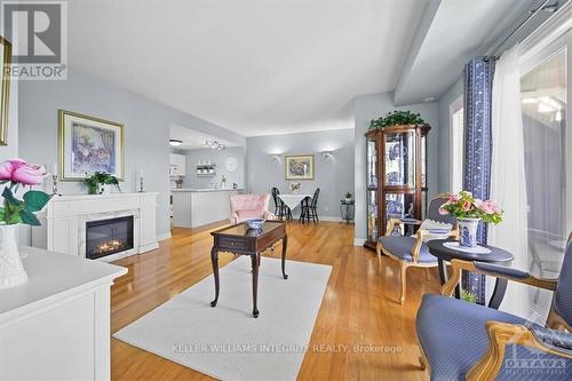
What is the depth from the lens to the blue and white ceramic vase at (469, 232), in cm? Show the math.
Opposite edges: (468, 218), (468, 247)
Real size across the line of sight ≈ 21.5 cm
Apparent size = 247 - 218 = 29 px
Focal length ≈ 230 px
Depth = focal length · real size / apparent size = 230 · 21.5 / 29 = 170.5 cm
